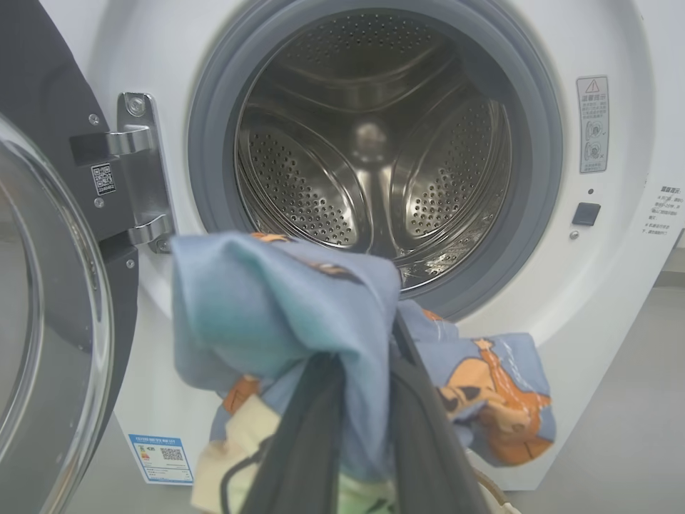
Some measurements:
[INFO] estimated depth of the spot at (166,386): 435 mm
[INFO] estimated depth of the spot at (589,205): 306 mm
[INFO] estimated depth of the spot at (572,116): 275 mm
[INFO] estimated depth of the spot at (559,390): 388 mm
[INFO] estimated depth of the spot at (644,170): 271 mm
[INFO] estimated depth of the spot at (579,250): 325 mm
